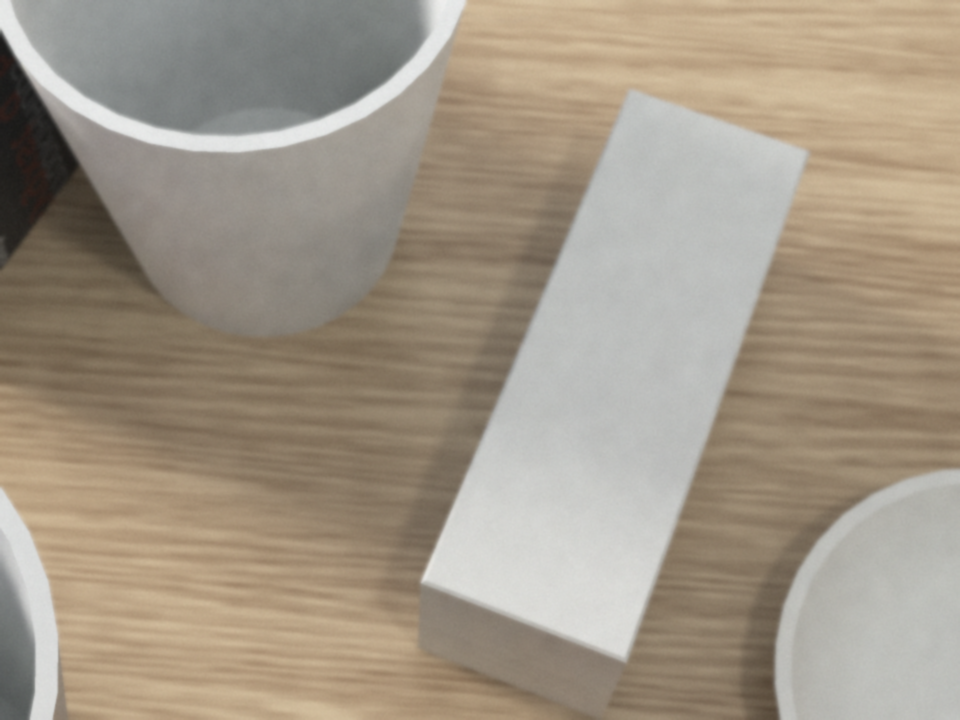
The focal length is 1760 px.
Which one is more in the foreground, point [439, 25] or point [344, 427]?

Point [439, 25] is closest.

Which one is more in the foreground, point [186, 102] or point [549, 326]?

Point [549, 326] is closest.

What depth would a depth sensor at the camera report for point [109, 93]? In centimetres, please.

I'd estimate 35.5 centimetres.

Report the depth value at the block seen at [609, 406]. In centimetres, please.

The depth is 32.5 centimetres.

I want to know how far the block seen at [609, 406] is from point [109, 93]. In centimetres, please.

I get 12.1 centimetres.

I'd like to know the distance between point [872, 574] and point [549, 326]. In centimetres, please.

Estimated: 8.3 centimetres.

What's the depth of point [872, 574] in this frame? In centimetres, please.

Roughly 34.8 centimetres.

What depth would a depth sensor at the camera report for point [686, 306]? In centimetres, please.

Roughly 33.4 centimetres from the viewpoint.

